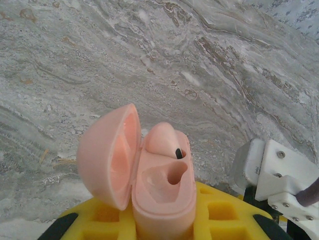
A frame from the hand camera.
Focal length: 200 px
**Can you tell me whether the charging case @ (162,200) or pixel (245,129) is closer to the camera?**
The charging case @ (162,200)

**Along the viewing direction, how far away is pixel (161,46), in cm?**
About 27.2 cm

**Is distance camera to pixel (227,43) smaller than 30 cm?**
No

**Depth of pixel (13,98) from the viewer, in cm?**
About 16.5 cm

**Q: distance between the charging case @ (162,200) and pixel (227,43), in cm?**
About 36.0 cm

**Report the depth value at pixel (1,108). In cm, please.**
About 15.9 cm

